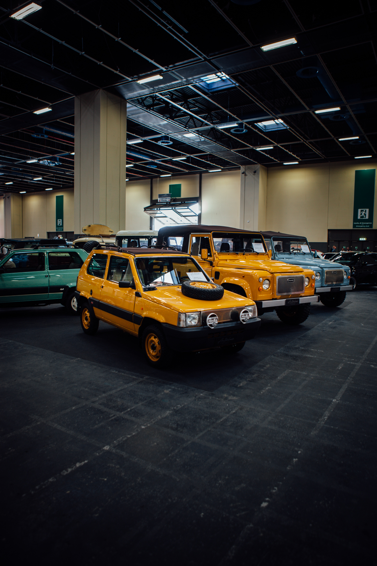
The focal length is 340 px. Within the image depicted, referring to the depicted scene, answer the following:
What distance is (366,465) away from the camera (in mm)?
2709

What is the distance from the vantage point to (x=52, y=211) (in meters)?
38.2

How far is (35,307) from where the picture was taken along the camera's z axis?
9930 mm

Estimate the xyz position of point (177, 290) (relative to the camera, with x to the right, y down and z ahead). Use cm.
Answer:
(-16, 12, 512)

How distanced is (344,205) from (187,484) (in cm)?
2417

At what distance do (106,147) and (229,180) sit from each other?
15431 millimetres

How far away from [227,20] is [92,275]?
8062 mm

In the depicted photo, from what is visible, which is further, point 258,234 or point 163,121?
point 163,121

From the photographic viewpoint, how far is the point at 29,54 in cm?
1098

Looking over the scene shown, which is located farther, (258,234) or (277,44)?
(277,44)

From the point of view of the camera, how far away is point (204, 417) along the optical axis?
3436 millimetres

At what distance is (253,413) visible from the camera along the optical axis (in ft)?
11.6

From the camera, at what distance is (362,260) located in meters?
13.9

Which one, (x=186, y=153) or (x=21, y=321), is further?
(x=186, y=153)

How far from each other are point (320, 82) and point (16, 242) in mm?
12837

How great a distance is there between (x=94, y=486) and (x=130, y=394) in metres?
1.53

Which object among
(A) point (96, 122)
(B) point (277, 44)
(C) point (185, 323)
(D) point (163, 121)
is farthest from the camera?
(D) point (163, 121)

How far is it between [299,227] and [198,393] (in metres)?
23.1

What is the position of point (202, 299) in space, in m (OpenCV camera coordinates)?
(0.21, 0.24, 4.84)

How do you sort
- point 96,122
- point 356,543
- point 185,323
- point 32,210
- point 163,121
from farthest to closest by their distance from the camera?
1. point 32,210
2. point 163,121
3. point 96,122
4. point 185,323
5. point 356,543

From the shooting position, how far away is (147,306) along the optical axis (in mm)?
4781

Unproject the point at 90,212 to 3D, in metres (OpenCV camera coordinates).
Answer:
(-4.07, -2.91, 14.13)

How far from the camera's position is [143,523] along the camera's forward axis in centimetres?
209
